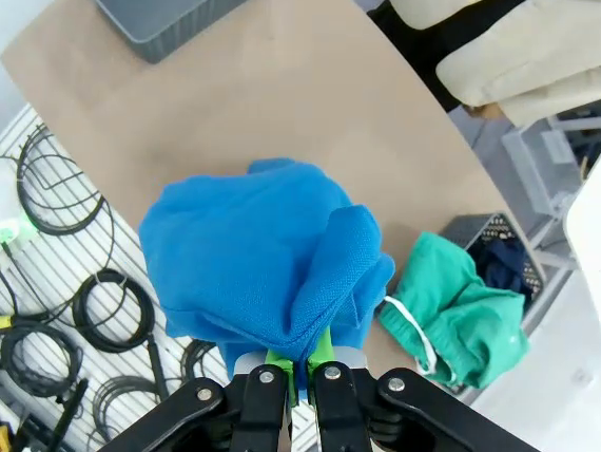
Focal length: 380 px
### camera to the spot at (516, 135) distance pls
1.70 m

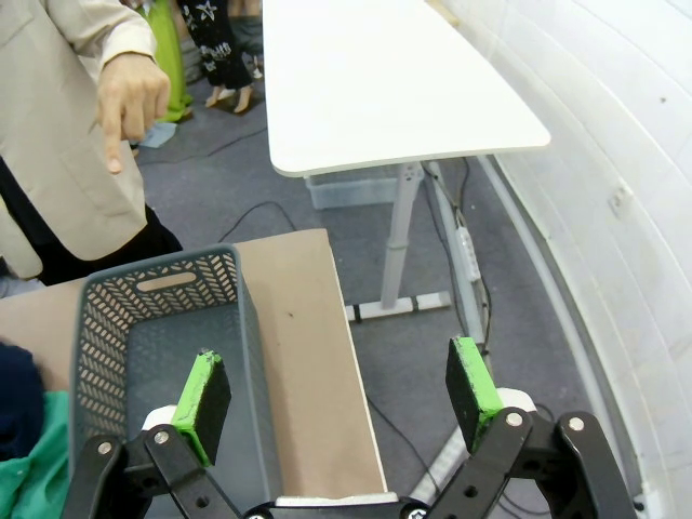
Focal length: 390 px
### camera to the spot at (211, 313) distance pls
0.53 m

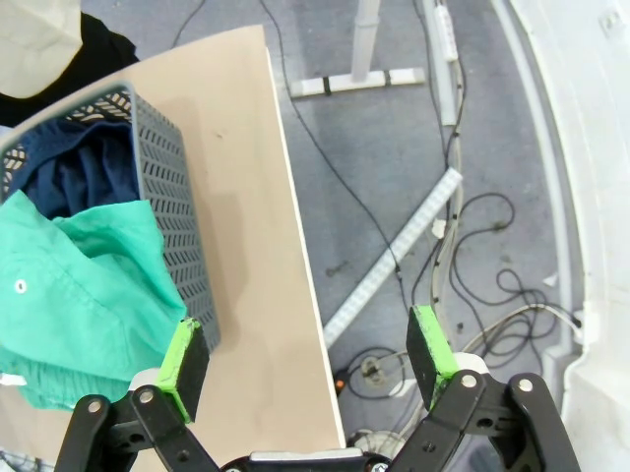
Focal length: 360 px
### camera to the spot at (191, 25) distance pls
1.28 m

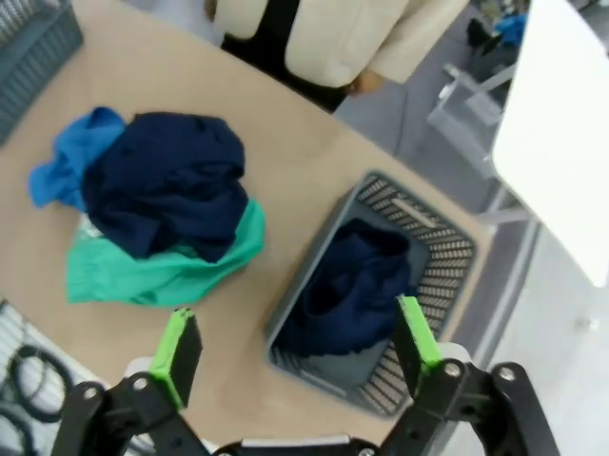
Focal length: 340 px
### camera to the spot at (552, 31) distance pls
0.85 m

